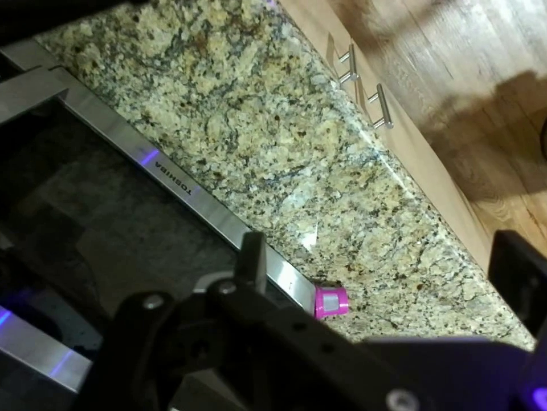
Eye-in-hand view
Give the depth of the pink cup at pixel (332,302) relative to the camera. I'd estimate 0.571 meters.
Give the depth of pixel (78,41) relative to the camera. I'd estimate 0.448 meters.
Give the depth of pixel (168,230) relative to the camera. I'd estimate 0.436 meters.
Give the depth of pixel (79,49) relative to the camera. I'd estimate 0.453 meters.
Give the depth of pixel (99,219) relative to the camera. I'd estimate 0.391 meters.
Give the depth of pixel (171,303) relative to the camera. I'd estimate 0.109 meters.
